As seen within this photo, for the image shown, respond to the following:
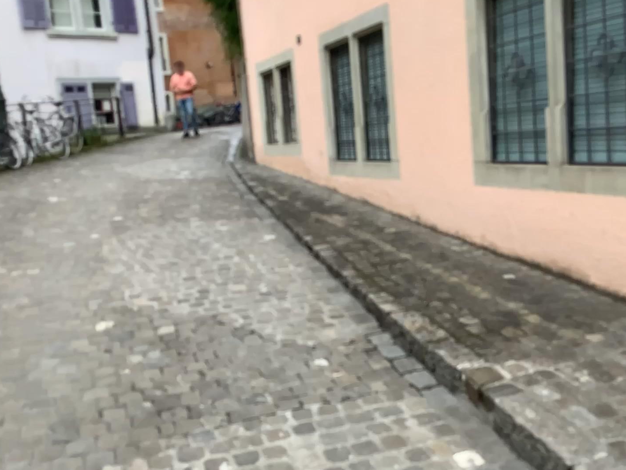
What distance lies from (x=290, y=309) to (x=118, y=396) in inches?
46.1

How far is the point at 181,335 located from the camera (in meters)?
3.54

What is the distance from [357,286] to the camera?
13.2 ft

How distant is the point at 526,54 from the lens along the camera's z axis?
404 cm

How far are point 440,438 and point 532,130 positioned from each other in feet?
7.20

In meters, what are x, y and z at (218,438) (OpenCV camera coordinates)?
(-0.35, 0.75, 2.58)

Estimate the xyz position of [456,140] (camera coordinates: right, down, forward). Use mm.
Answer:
(990, -649, 4729)

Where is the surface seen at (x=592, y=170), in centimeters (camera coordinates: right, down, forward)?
(146, -34, 359)

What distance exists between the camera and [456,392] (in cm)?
284

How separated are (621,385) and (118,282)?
9.86 ft

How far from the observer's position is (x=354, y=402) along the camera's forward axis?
9.24 feet

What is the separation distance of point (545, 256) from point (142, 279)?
2487mm

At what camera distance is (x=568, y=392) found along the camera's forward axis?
2577 mm

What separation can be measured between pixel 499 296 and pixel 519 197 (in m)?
0.81

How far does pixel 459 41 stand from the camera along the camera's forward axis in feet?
14.8

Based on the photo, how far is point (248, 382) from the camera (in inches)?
119

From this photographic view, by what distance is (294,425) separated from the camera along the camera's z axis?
2.66 m
